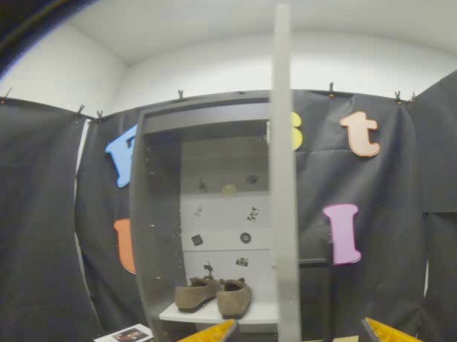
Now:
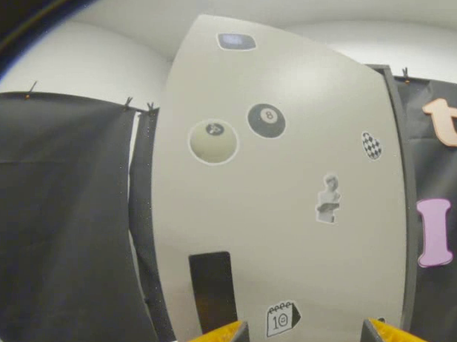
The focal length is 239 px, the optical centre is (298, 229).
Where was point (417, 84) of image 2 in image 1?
[340, 98]
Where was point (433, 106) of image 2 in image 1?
[351, 119]
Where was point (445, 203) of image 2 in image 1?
[353, 208]
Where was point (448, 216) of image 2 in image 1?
[355, 220]
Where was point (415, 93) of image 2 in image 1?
[336, 107]
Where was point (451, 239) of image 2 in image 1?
[359, 240]
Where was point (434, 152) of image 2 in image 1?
[346, 162]
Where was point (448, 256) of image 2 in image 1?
[356, 255]
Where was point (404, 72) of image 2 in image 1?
[330, 87]
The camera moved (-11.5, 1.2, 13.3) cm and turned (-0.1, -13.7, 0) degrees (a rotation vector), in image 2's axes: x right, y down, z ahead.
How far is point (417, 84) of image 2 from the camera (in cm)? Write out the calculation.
In image 1: (340, 98)
Lens distortion: too large to triangulate
Estimated depth ≈ 82.3 cm
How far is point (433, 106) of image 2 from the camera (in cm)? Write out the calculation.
In image 1: (351, 119)
Lens distortion: too large to triangulate
Estimated depth ≈ 81.1 cm
